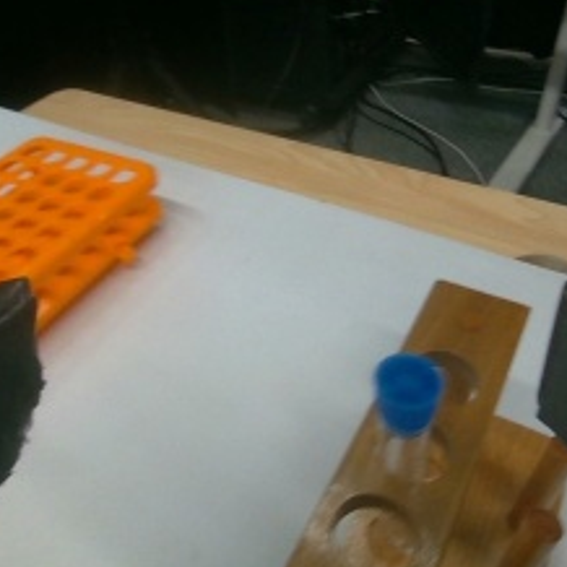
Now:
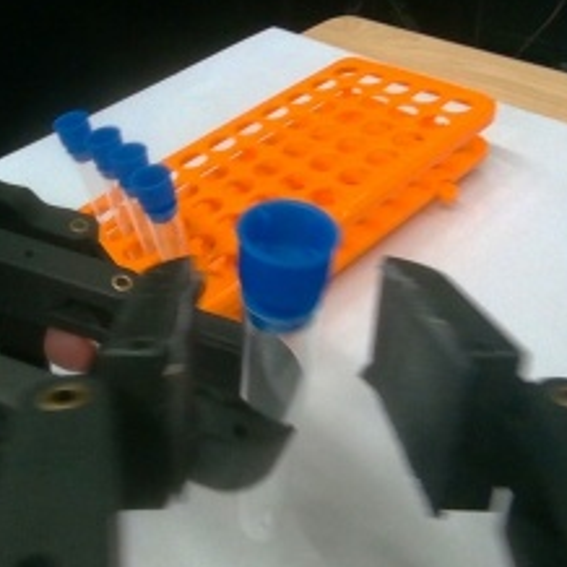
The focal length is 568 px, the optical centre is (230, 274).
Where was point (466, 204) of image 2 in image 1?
[149, 261]
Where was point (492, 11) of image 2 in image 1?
[240, 66]
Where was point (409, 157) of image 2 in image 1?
[76, 229]
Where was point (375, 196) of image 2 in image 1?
[43, 270]
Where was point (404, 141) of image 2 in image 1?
[77, 214]
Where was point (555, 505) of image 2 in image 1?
on the gripper
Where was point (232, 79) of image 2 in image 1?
out of view
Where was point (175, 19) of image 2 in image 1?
out of view
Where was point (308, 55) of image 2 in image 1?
[23, 132]
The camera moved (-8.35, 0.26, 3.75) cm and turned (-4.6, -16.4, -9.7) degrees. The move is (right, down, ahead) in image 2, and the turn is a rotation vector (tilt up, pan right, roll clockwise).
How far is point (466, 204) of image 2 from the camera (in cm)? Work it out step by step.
Match in image 1: (149, 261)
Lens distortion: small
Corrected for the turn = (149, 261) rotated by (4.6, 16.4, 9.7) degrees = (319, 215)
Shift in x = 319 − 466 = -147 px
Pixels from centre = 319 − 230 = 89 px
Depth = (focal length × move right − pixels from centre × move ahead) ÷ shift = (568 × (-8.35) − 89 × 3.75) ÷ (-147) = (-4742.8 − 333.75) ÷ (-147) = -5076.55 ÷ (-147) = 34.5 cm
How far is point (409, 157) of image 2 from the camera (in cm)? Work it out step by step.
Match in image 1: (76, 229)
Lens distortion: small
Corrected for the turn = (76, 229) rotated by (4.6, 16.4, 9.7) degrees = (254, 174)
Shift in x = 254 − 409 = -155 px
Pixels from centre = 254 − 230 = 24 px
Depth = (focal length × move right − pixels from centre × move ahead) ÷ shift = (568 × (-8.35) − 24 × 3.75) ÷ (-155) = (-4742.8 − 90) ÷ (-155) = -4832.8 ÷ (-155) = 31.2 cm
